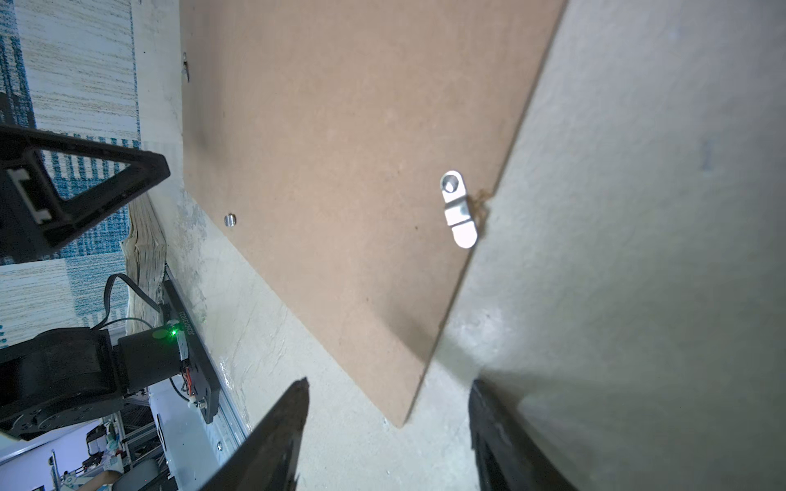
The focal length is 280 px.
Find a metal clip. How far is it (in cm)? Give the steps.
Position in the image: (454, 190)
Endpoints: (447, 172), (467, 248)
Size in pixels = √((467 - 447)² + (248 - 172)²) = 79 px
Real size ≈ 2.4 cm
Depth = focal length · real size / size in pixels = 280 · 2.4 / 79 = 8.5 cm
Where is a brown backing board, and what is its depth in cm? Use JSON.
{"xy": [342, 99], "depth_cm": 11.8}
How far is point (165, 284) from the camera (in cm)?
39.9
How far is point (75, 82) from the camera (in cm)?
40.2
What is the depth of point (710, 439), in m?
0.060
